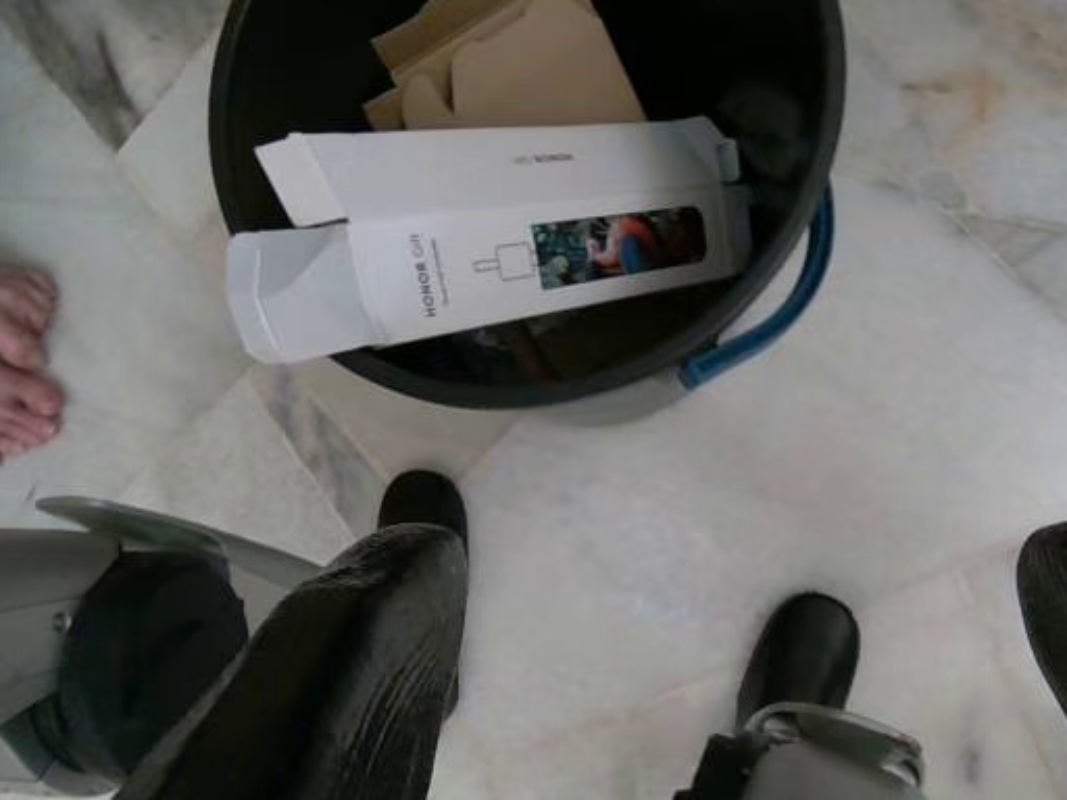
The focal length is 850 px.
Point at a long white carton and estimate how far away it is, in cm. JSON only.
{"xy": [492, 230], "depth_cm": 42.4}
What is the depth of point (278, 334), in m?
0.343
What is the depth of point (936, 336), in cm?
60.9
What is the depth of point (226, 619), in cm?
33.0
